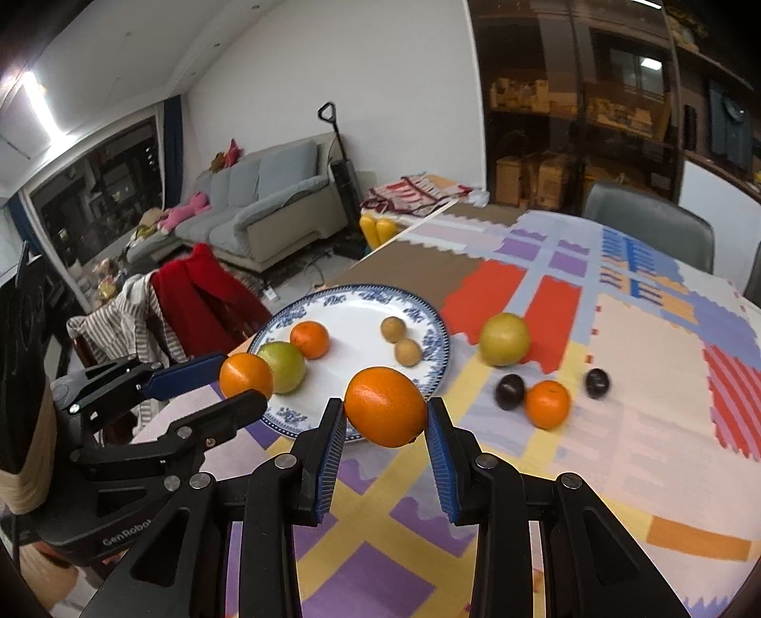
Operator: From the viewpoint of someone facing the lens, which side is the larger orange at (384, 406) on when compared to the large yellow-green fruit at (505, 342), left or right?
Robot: Right.
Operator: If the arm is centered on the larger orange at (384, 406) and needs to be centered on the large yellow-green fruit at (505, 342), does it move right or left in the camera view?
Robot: Right.
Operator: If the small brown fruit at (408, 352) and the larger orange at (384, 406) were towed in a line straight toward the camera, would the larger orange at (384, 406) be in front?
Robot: Yes.
